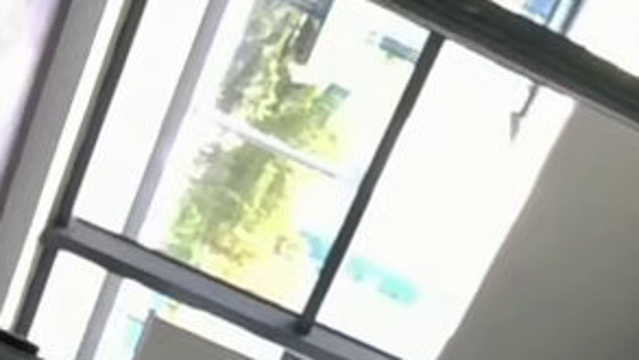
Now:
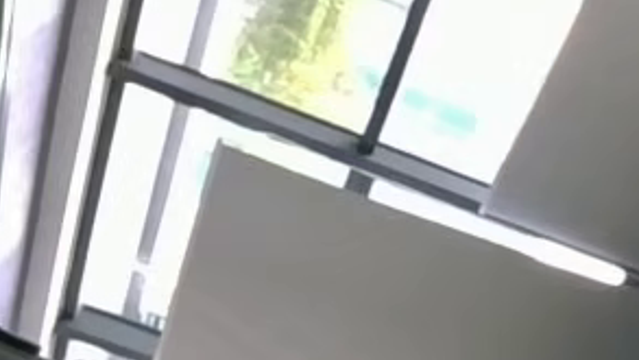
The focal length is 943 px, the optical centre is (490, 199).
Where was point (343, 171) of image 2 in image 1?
[276, 351]
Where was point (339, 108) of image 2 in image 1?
[277, 280]
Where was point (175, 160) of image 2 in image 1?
[102, 330]
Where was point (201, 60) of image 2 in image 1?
[140, 226]
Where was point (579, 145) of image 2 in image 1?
[520, 332]
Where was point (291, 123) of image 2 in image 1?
[225, 298]
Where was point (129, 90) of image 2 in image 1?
[61, 258]
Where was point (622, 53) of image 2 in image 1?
[566, 242]
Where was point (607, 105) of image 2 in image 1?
[550, 293]
